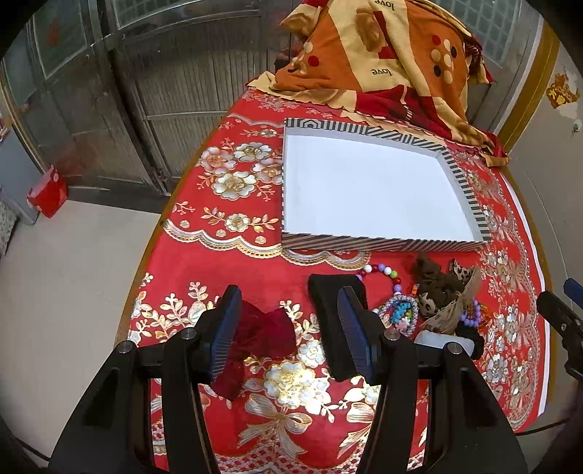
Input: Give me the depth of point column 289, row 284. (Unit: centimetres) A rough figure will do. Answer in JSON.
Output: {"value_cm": 24}
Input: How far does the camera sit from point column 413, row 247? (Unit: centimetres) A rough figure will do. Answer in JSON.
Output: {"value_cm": 25}
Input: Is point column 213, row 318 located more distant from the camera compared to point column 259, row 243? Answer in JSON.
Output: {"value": false}
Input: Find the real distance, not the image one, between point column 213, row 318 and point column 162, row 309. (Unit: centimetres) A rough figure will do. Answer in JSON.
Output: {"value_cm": 17}
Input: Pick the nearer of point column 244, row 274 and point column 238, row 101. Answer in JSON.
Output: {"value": "point column 244, row 274"}
